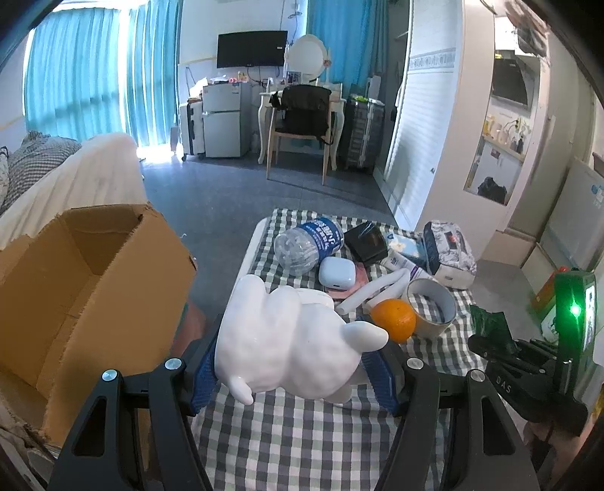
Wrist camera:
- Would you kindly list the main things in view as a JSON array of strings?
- ["white animal-shaped object", "cardboard box", "checked cloth", "plastic bottle with blue label", "orange round fruit", "roll of tape", "chair", "wall-mounted screen", "round mirror", "blue curtains", "suitcase"]
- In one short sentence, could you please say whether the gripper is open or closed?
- The gripper is closed around an object.
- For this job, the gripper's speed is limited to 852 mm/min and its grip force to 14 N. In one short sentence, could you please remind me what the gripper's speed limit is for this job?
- The gripper's speed limit is 852 mm/min.
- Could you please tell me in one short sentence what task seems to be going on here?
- A soft-looking white object is being picked up from among the items on a table, perhaps to be moved elsewhere.
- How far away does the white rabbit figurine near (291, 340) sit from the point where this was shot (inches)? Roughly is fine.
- 3 inches
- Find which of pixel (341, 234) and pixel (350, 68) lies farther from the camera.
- pixel (350, 68)
